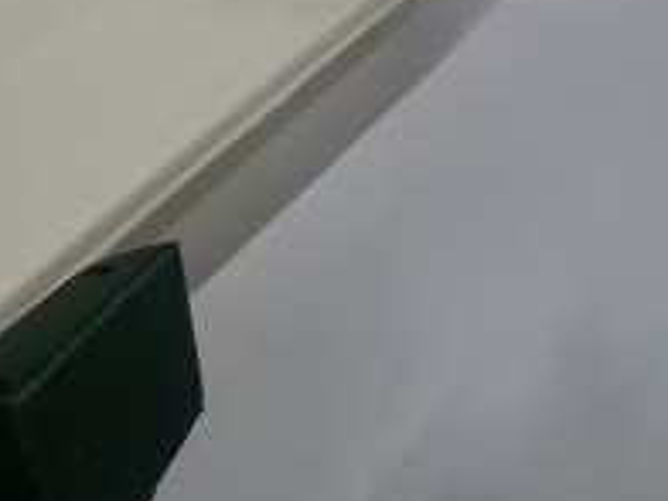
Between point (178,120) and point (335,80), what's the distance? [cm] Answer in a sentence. The distance of point (178,120) from point (335,80) is about 4.4 centimeters.
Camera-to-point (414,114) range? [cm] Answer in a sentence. The distance between the lens and point (414,114) is 20.1 centimeters.
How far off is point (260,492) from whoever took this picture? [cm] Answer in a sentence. In camera coordinates, point (260,492) has a depth of 14.5 centimeters.
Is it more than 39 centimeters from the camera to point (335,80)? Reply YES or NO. NO
